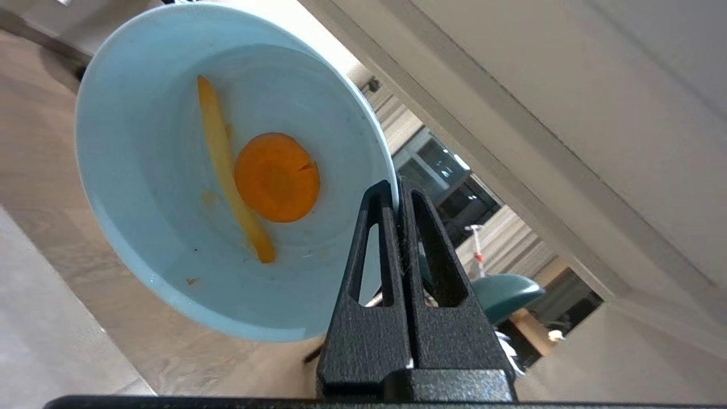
(1) For this image, determine the depth of the spot at [54, 193].
Solution: 109.9 cm
(2) Which one is deeper in the image, the spot at [62, 226] or the spot at [18, 315]?
Solution: the spot at [62, 226]
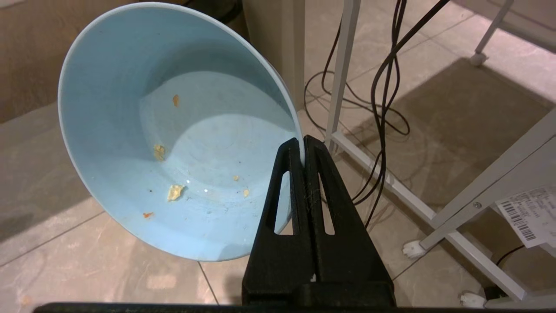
(3) For this image, determine the depth of the spot at [379, 19].
Solution: 127.9 cm
(4) Which one is deeper in the image, the spot at [335, 141] or the spot at [325, 32]?
Solution: the spot at [325, 32]
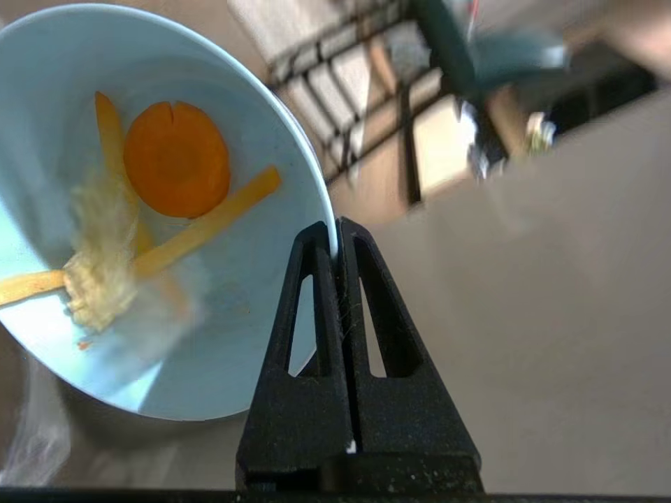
(5) For this image, determine the depth of the spot at [58, 142].
Solution: 15.9 cm
(6) Which one is deeper in the image, the spot at [646, 440] or the spot at [587, 215]?
Solution: the spot at [587, 215]
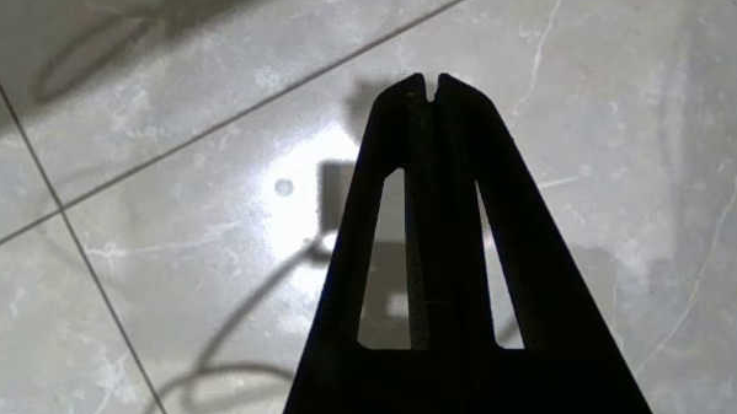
(7) For this image, determine the depth of the spot at [243, 139].
Solution: 63.5 cm
